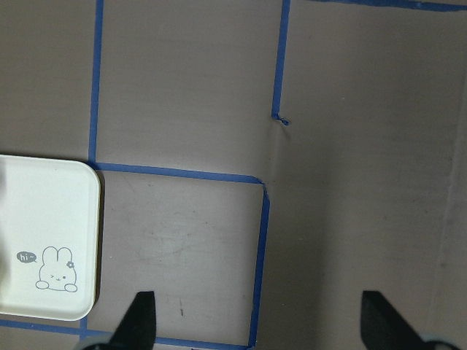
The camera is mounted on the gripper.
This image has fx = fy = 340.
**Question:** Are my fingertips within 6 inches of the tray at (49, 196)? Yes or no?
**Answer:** no

